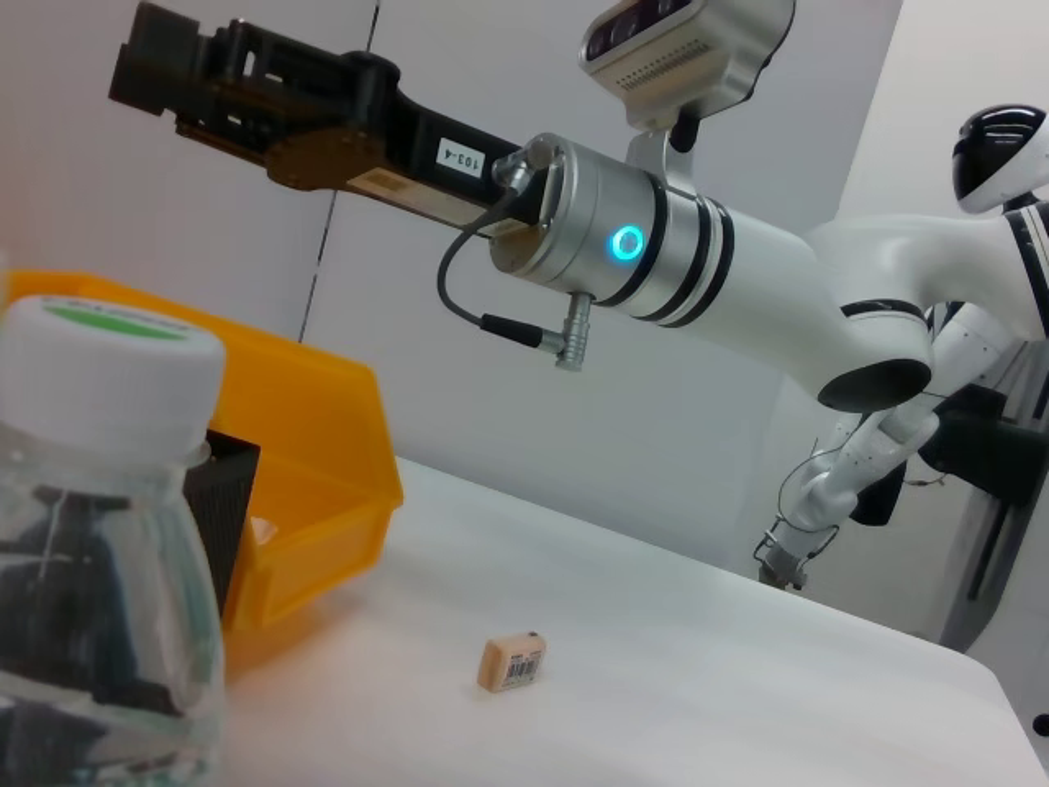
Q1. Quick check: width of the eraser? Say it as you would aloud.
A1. Three centimetres

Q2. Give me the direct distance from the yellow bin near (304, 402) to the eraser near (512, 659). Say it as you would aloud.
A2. Seventeen centimetres

